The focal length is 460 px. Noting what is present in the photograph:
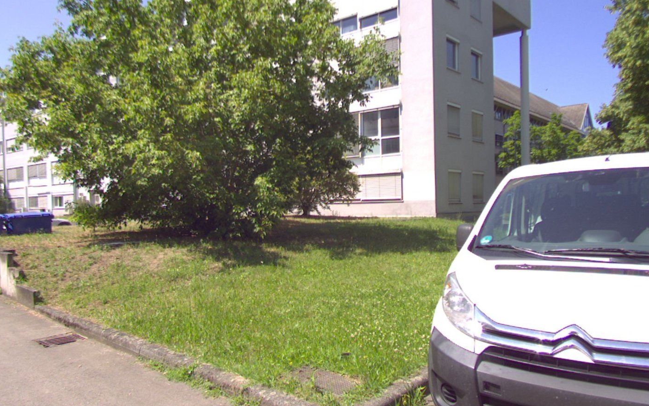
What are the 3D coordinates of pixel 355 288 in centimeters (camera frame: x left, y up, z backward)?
(-49, -135, -751)

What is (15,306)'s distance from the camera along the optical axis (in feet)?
24.5

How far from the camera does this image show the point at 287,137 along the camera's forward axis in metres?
10.8

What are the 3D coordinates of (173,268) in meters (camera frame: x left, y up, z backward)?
(2.85, -1.19, -8.54)

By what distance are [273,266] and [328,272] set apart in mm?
1089

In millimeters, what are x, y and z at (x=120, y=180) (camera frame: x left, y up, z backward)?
(4708, 513, -10410)

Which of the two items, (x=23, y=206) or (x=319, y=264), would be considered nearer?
(x=319, y=264)

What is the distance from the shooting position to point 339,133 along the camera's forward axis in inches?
402

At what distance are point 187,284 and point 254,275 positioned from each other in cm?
117

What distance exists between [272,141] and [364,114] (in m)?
2.75

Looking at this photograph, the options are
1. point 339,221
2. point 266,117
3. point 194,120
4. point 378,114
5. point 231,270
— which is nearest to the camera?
point 194,120

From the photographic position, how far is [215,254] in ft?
31.2

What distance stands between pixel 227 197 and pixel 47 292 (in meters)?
4.73

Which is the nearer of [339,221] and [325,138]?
[325,138]

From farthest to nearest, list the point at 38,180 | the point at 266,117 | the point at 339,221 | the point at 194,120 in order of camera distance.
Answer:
the point at 38,180 > the point at 339,221 > the point at 266,117 > the point at 194,120

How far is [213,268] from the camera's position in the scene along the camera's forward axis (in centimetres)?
847

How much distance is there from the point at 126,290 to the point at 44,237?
8.21 metres

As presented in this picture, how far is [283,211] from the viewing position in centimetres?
927

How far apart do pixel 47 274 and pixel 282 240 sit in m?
5.24

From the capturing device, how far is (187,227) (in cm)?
1013

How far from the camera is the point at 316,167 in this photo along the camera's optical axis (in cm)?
1059

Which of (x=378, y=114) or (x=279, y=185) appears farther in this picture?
(x=378, y=114)

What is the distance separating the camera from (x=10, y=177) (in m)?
47.7
